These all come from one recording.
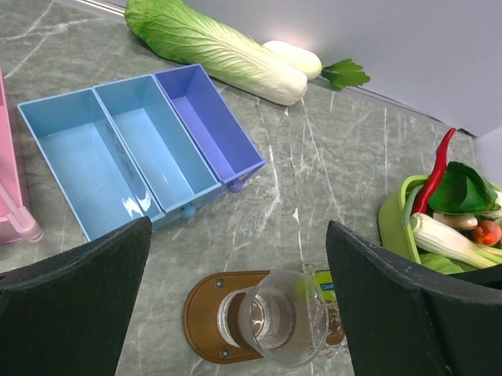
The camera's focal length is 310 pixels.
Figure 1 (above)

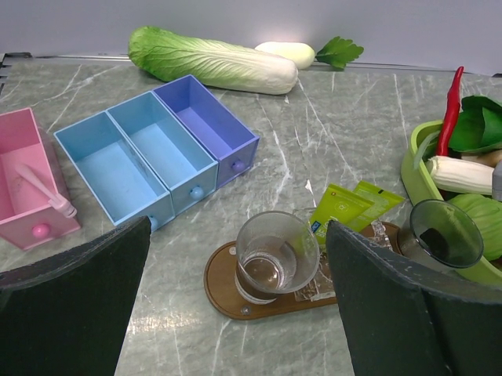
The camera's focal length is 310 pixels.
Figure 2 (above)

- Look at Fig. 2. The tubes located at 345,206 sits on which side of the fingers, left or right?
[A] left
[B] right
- [B] right
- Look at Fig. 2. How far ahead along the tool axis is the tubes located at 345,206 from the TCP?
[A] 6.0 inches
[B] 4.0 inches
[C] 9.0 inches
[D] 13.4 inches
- [B] 4.0 inches
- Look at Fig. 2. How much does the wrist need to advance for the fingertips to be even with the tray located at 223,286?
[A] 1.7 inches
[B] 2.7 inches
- [B] 2.7 inches
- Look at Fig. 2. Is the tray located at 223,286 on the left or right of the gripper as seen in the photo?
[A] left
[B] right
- [A] left
